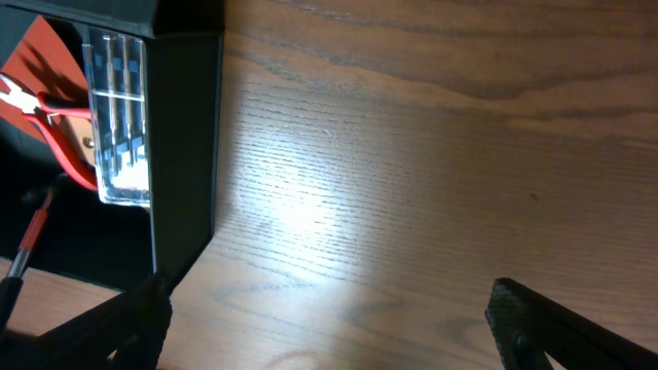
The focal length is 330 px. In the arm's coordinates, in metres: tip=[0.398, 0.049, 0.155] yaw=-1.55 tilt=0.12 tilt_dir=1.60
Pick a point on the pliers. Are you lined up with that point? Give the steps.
Pliers: pixel (39, 106)
Going straight down, the gripper lands at: (354, 137)
Error right in the picture ≈ -0.222 m
Error up in the picture ≈ 0.024 m
Picture right, in the arm's axes = (cos(yaw), sin(yaw)) = (cos(-1.55), sin(-1.55)) = (0.021, -1.000)
Picture up, in the arm's axes = (-sin(yaw), cos(yaw)) = (1.000, 0.021)
Move = error right · picture right + error up · picture up = -0.222 · (0.021, -1.000) + 0.024 · (1.000, 0.021) = (0.019, 0.223) m
New position = tip + move = (0.398, 0.049) + (0.019, 0.223) = (0.417, 0.272) m
Distance to move = √(0.019² + 0.223²) = 0.224 m
Lined up (within 0.02 m)? 0.224 ≥ 0.02, so no
